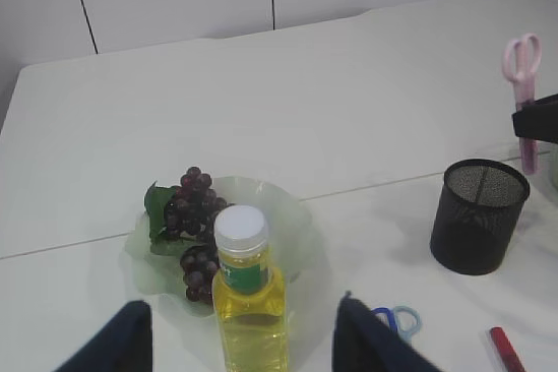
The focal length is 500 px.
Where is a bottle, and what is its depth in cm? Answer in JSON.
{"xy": [247, 285], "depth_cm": 38.8}
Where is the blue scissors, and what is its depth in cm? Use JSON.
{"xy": [391, 314], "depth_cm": 53.1}
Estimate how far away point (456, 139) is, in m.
0.753
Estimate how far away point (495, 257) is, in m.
0.548
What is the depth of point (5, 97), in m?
1.120
